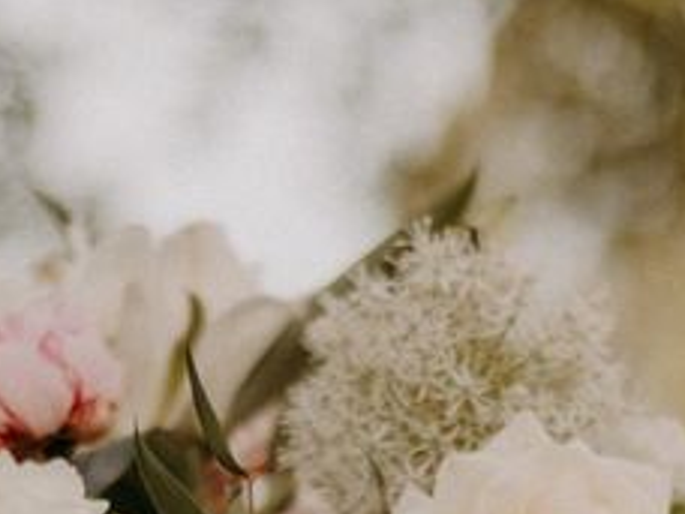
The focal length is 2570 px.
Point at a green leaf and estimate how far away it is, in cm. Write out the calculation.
Location: (202, 401)
Endpoints: (190, 299), (235, 476)
Apparent size = sqrt((235 - 190)^2 + (476 - 299)^2) = 183 px
Real size: about 5.6 cm
Depth = focal length * real size / apparent size = 2570 * 5.6 / 183 = 78.6 cm
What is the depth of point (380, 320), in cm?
85.9
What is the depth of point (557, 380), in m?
0.855
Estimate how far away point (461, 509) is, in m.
0.780
